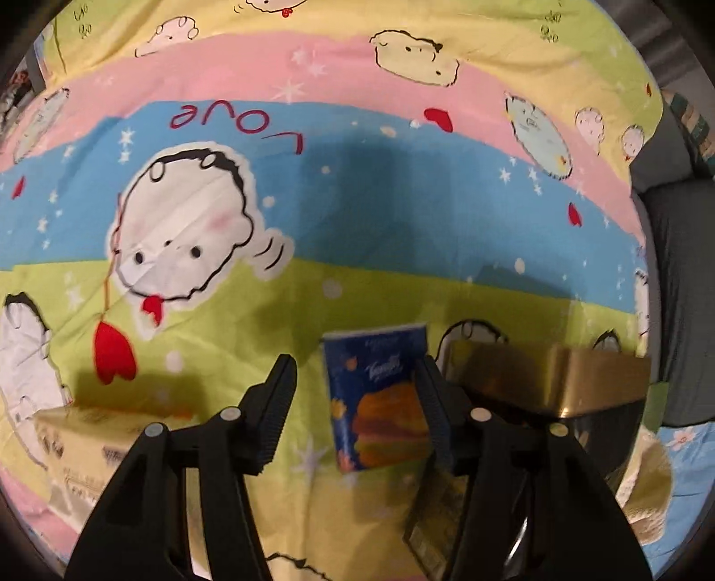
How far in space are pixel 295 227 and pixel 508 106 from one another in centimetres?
22.2

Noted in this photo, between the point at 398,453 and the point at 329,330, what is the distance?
0.241 ft

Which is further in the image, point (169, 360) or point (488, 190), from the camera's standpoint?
point (488, 190)

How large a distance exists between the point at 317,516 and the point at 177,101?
27.2 cm

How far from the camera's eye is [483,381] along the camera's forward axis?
117mm

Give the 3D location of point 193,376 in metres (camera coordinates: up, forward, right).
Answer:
(-0.041, 0.112, -0.081)

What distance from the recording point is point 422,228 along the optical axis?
147mm

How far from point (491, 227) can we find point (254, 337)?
0.497ft

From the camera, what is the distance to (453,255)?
0.150 m

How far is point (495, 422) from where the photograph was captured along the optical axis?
0.071 meters

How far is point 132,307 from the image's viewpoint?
0.347 feet

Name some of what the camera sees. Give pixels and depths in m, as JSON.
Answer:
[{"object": "small blue tissue pack", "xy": [379, 397], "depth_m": 0.118}, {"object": "striped bedsheet", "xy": [357, 215], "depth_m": 0.139}, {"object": "black-and-gold box", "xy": [548, 375], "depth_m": 0.078}]

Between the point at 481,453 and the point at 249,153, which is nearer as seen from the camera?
the point at 481,453

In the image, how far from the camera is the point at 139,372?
0.104 m

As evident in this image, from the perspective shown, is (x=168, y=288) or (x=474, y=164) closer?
(x=168, y=288)

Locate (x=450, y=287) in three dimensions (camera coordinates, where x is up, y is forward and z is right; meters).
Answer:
(0.003, 0.150, 0.052)

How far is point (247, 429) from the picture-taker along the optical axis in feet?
0.219

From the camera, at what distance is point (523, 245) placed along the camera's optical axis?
16.3 centimetres
